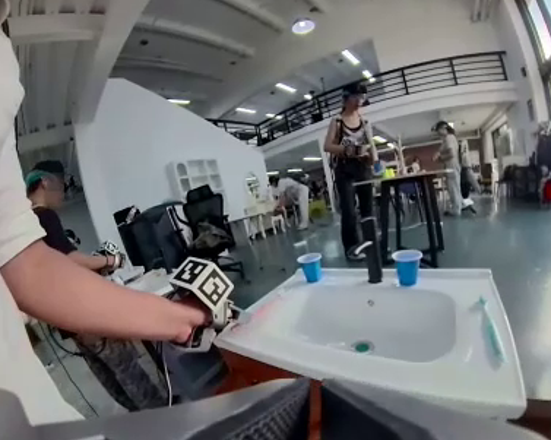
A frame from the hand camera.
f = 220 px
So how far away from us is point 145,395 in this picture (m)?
0.983
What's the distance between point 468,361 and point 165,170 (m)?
4.210
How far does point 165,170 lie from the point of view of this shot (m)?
3.690
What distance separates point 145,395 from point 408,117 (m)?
6.438
